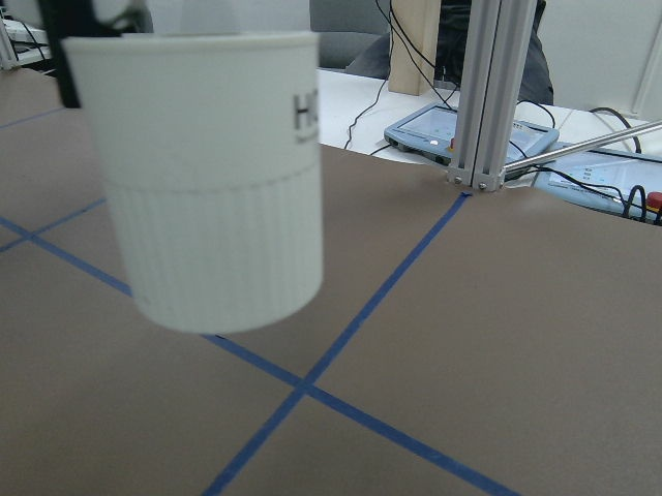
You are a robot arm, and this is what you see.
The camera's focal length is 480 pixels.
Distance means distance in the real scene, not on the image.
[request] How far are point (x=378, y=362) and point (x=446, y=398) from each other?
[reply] 0.060 m.
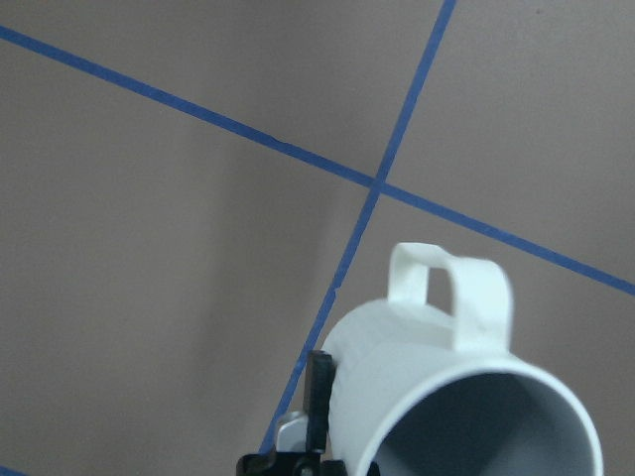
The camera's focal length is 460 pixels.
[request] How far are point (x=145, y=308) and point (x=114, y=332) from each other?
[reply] 0.037 m.
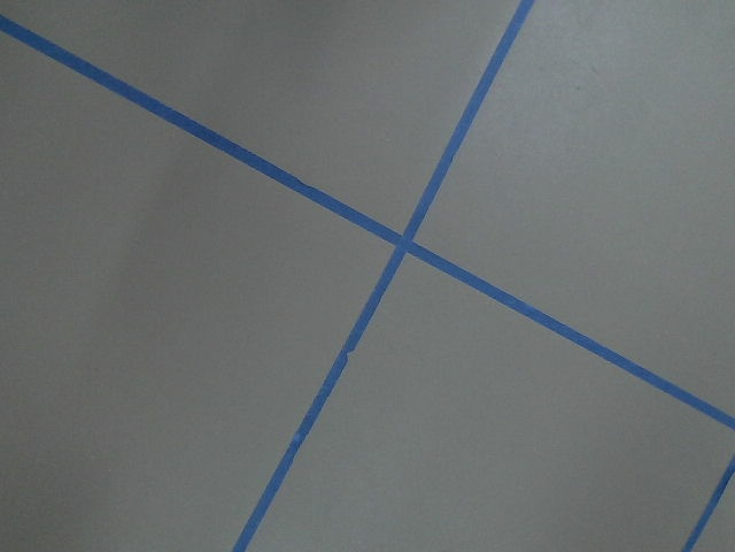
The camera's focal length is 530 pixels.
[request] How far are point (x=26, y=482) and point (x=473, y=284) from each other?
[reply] 0.390 m.
